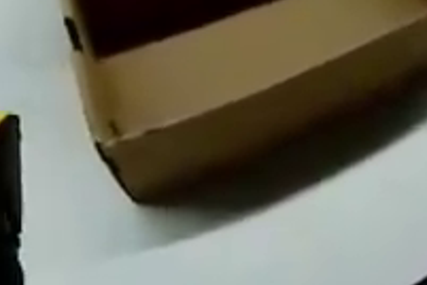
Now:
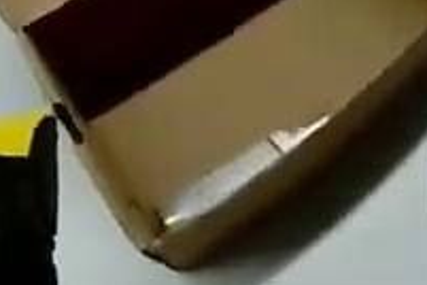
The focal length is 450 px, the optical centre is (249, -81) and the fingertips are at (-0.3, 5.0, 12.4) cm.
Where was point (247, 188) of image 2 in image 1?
[209, 113]
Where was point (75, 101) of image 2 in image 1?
[87, 26]
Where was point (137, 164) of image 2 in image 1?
[127, 97]
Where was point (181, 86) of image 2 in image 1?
[190, 43]
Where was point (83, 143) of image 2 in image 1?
[83, 58]
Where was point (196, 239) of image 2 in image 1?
[153, 163]
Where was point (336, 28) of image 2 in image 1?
[340, 19]
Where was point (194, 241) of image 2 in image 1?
[151, 164]
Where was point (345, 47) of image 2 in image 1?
[341, 33]
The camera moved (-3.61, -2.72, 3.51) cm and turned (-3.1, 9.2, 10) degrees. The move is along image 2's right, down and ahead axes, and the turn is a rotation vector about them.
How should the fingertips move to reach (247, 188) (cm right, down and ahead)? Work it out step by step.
Match in image 1: (209, 113)
Lens distortion: too large to triangulate
Depth ≈ 17.2 cm
Right of the camera ≈ -0.1 cm
Down from the camera ≈ 11.8 cm
From the fingertips = (right, down, depth) − fingertips = (-0.1, 11.8, 17.2) − (-0.3, 5.0, 12.4) = (0.2, 6.8, 4.8) cm
Between the fingers? no
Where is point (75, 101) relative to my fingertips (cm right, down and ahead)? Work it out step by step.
Match in image 1: (87, 26)
Lens distortion: too large to triangulate
Depth ≈ 28.3 cm
Right of the camera ≈ -12.3 cm
Down from the camera ≈ 12.8 cm
From the fingertips = (right, down, depth) − fingertips = (-12.3, 12.8, 28.3) − (-0.3, 5.0, 12.4) = (-12.0, 7.8, 15.9) cm
Between the fingers? no
